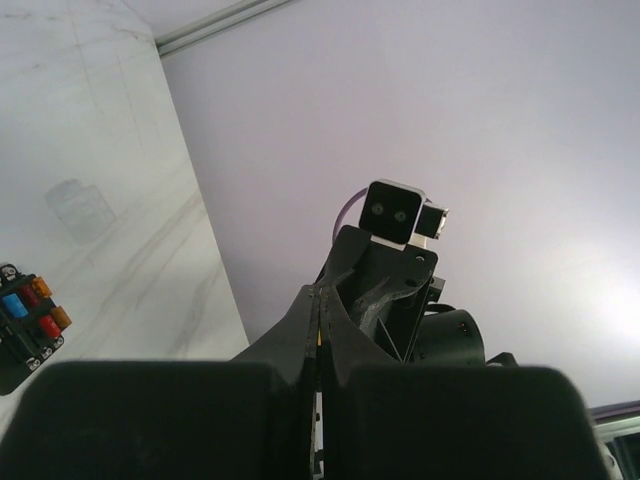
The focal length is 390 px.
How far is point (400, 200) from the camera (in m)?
0.290
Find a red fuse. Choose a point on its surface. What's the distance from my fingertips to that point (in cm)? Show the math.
Where the fingertips would meet: pixel (303, 288), depth: about 15.0 cm
Red fuse: pixel (47, 325), depth: about 32.1 cm
Ahead = object depth - fingertip depth = 32.1 - 15.0 = 17.1 cm
Right of the fingertips: about -21.9 cm
Down from the fingertips: about 5.1 cm
Straight-line distance = sqrt(ahead^2 + right^2 + down^2) = sqrt(17.1^2 + (-21.9)^2 + 5.1^2) = 28.2 cm
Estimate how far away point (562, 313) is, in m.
0.777
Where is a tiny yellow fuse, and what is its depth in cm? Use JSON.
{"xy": [41, 287], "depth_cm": 32.6}
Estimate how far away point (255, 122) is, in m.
0.816
